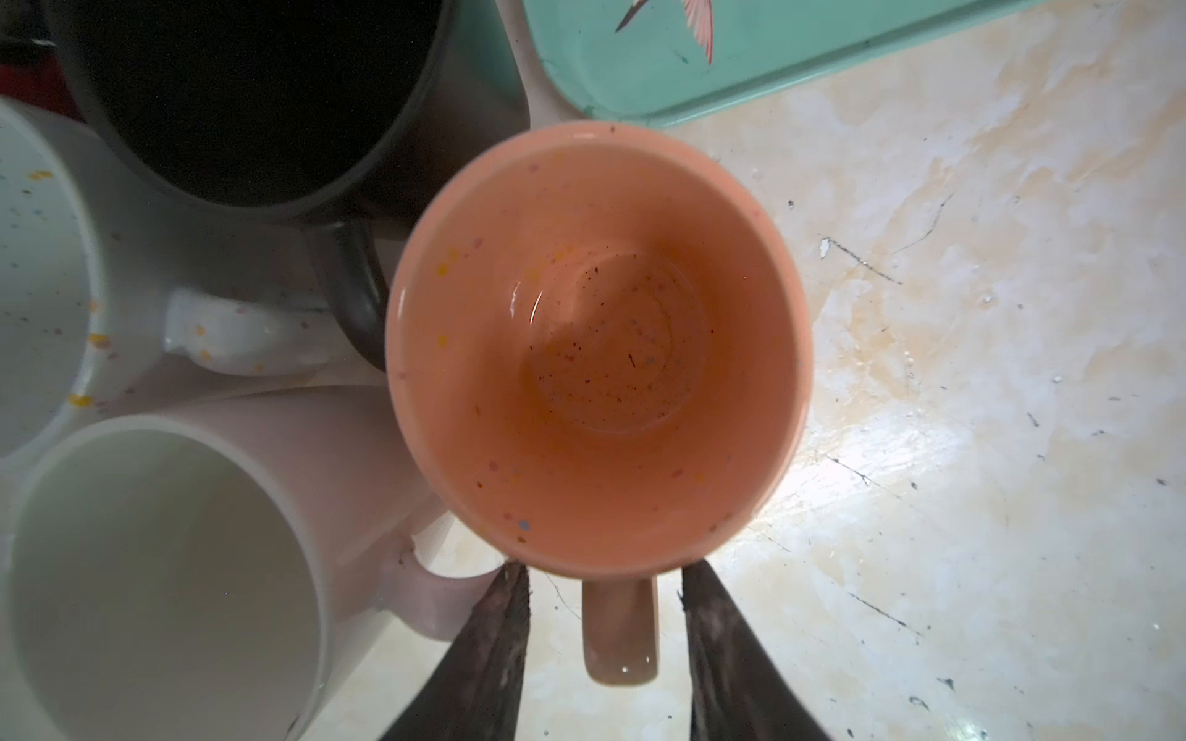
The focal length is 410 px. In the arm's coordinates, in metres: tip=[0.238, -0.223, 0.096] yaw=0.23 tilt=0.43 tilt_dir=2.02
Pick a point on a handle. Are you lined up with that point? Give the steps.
Handle: at (619, 606)
Going straight down, the gripper lands at: (599, 589)
Offset right in the picture: about 0.004 m
Offset up in the picture: about -0.004 m
Picture right, in the arm's axes = (cos(yaw), sin(yaw)) = (cos(0.23), sin(0.23)) = (0.974, 0.228)
Picture up, in the arm's axes = (-sin(yaw), cos(yaw)) = (-0.228, 0.974)
Move = offset right * picture right + offset up * picture up = 0.004 * (0.974, 0.228) + (-0.004) * (-0.228, 0.974) = (0.005, -0.003) m
Target = tip + move = (0.238, -0.223) + (0.005, -0.003) = (0.243, -0.226) m
Length of the move = sqrt(0.005^2 + (-0.003)^2) = 0.006 m
Lined up (within 0.02 m)? 0.006 < 0.02, so yes
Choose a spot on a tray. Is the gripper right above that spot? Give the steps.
Tray: at (623, 57)
Going straight down, the gripper lands at: (599, 589)
Offset right in the picture: about 0.002 m
Offset up in the picture: about 0.159 m
Picture right, in the arm's axes = (cos(yaw), sin(yaw)) = (cos(0.23), sin(0.23)) = (0.974, 0.228)
Picture up, in the arm's axes = (-sin(yaw), cos(yaw)) = (-0.228, 0.974)
Move = offset right * picture right + offset up * picture up = 0.002 * (0.974, 0.228) + 0.159 * (-0.228, 0.974) = (-0.034, 0.155) m
Target = tip + move = (0.238, -0.223) + (-0.034, 0.155) = (0.204, -0.068) m
Length of the move = sqrt((-0.034)^2 + 0.155^2) = 0.159 m
Lined up (within 0.02 m)? 0.159 >= 0.02, so no
